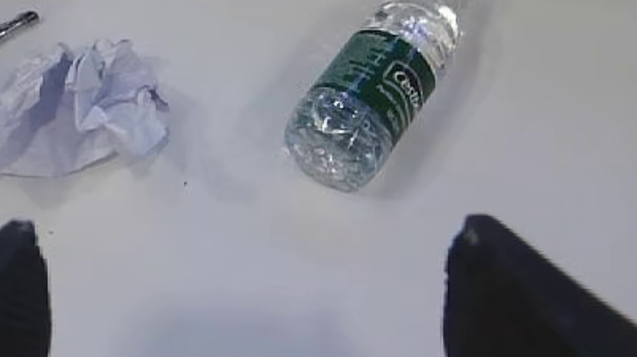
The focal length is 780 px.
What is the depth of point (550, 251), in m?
0.43
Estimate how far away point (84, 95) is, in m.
0.44
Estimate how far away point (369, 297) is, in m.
0.42
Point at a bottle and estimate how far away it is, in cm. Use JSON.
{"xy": [377, 83], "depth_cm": 44.0}
